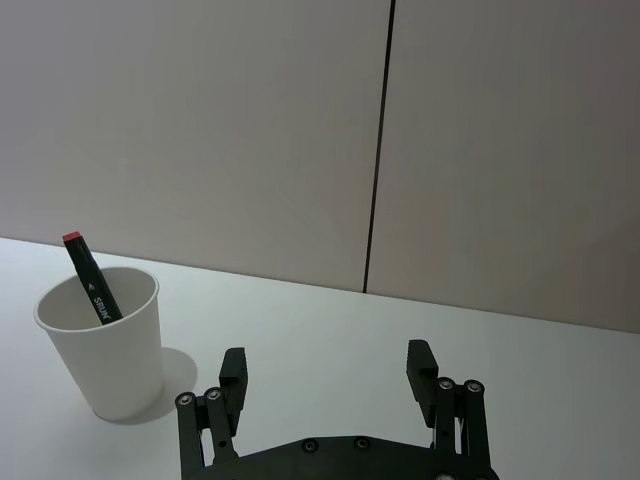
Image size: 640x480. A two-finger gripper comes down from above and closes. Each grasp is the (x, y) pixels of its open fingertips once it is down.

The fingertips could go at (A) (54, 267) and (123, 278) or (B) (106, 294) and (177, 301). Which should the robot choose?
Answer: A

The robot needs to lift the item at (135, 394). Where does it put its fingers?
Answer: [[25, 330], [103, 261]]

